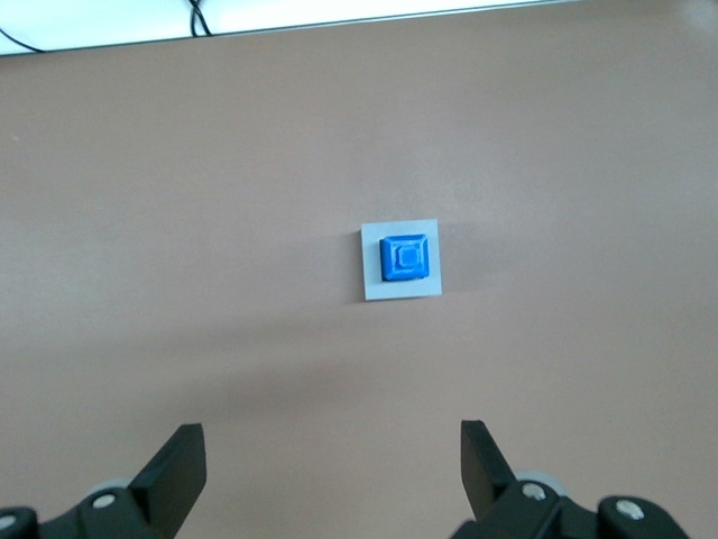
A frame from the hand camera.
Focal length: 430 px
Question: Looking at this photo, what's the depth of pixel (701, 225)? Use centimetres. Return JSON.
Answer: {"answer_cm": 60.2}

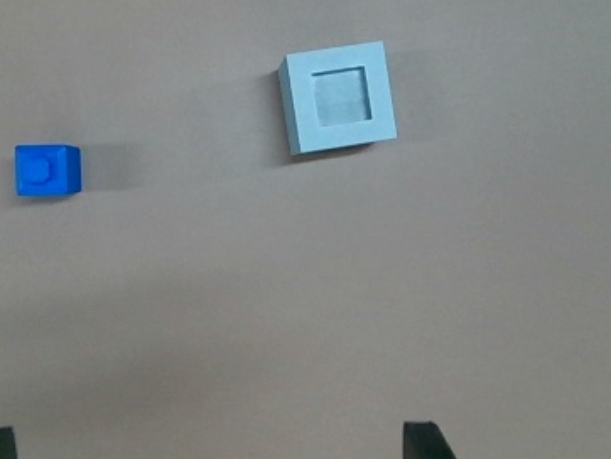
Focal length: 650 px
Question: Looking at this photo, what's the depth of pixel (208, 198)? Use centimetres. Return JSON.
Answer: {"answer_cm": 66.1}

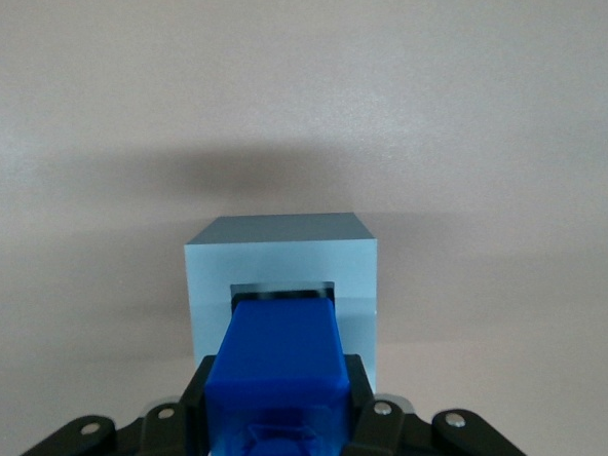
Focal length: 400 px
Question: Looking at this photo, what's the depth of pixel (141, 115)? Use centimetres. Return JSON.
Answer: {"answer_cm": 25.2}

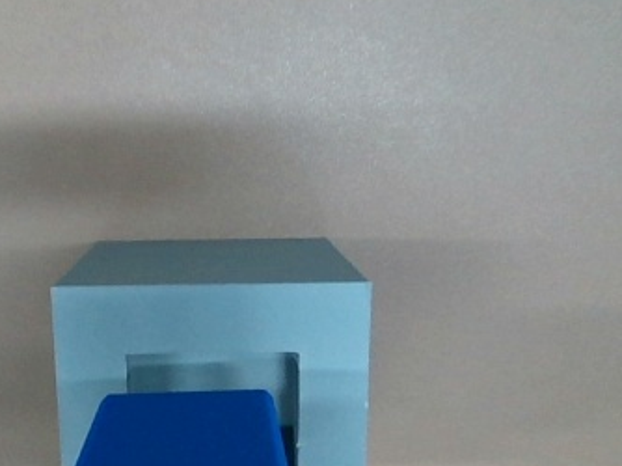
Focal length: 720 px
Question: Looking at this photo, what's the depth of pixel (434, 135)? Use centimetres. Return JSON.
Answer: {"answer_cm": 28.6}

